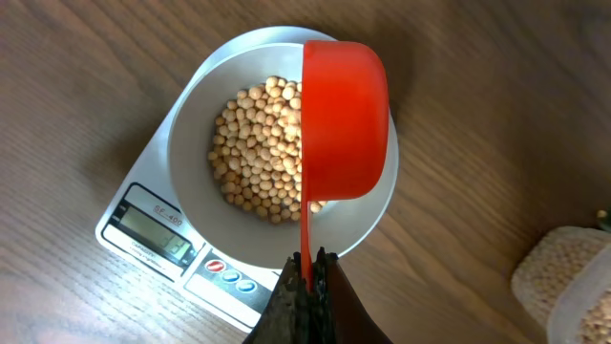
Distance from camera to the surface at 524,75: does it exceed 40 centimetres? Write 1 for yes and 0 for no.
0
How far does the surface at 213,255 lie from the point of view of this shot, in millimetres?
Approximately 233 millimetres.
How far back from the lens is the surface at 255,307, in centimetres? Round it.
Around 25 centimetres.
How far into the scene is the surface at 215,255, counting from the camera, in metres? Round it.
I'd estimate 0.23 metres.
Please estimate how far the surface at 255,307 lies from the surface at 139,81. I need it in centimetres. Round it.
19 centimetres
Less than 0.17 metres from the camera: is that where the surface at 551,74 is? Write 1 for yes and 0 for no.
0
